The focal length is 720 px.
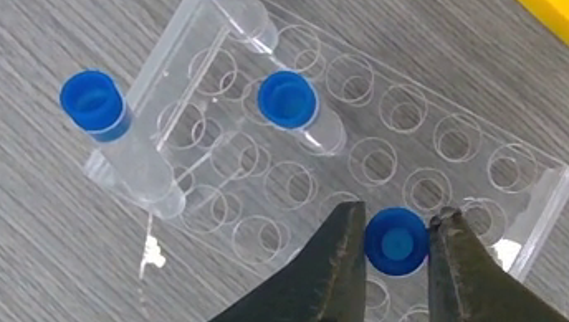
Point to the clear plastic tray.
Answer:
(463,164)

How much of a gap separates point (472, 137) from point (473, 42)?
34 mm

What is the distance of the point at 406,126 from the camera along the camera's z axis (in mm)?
245

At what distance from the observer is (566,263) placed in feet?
0.768

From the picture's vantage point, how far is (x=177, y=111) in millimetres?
255

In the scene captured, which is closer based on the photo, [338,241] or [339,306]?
[339,306]

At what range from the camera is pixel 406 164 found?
244mm

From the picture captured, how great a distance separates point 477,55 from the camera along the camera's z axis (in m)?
0.244

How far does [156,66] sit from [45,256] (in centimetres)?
7.7

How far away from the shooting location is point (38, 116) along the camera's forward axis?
0.272 meters

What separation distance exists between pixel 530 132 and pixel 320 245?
0.480 feet

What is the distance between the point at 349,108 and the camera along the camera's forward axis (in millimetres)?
249

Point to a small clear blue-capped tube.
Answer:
(394, 245)

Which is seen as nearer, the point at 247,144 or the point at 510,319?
the point at 510,319

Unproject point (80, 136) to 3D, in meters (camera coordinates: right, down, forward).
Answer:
(-0.071, -0.009, 0.269)

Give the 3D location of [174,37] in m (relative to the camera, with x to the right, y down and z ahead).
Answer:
(-0.037, -0.044, 0.259)

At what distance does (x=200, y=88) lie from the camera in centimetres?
25.6

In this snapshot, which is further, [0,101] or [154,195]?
[0,101]

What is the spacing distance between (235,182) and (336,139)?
0.038 m
